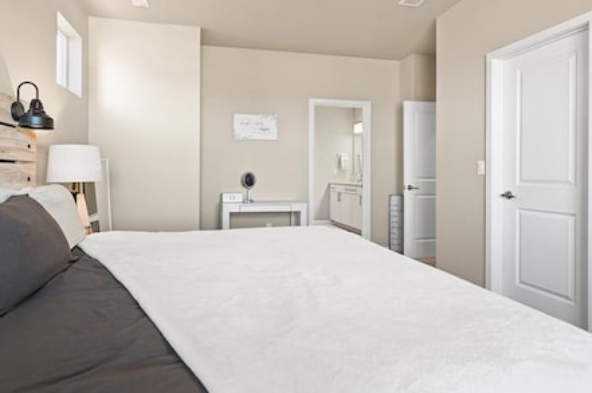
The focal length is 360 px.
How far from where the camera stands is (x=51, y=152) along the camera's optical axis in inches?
91.6

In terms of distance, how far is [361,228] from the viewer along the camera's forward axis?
509 cm

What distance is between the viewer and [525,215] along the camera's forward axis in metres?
2.88

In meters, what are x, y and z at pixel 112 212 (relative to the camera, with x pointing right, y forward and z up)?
(-1.95, 3.60, -0.17)

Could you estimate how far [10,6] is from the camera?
1905mm

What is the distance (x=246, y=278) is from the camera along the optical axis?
4.35 feet

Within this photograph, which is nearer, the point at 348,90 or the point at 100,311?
the point at 100,311

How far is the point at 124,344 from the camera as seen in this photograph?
31.6 inches

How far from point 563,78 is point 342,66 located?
2.69 meters

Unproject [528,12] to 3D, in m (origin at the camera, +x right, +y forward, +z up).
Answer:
(1.67, 2.68, 1.34)

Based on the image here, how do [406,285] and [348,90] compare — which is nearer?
[406,285]

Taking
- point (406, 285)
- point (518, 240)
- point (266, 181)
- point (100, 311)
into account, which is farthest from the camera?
point (266, 181)

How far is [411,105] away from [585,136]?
233 centimetres

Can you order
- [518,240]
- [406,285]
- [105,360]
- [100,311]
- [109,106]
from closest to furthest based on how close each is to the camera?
[105,360]
[100,311]
[406,285]
[518,240]
[109,106]

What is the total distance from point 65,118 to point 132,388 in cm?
291

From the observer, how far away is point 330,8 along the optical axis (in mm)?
3353

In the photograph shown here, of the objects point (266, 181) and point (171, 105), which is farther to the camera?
point (266, 181)

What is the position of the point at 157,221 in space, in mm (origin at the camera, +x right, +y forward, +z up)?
(-1501, 3723, -270)

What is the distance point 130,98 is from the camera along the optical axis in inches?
141

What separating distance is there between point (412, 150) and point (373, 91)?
99 centimetres

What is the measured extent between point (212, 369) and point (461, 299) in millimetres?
788

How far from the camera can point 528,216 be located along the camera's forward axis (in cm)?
286

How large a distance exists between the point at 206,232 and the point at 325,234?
77cm
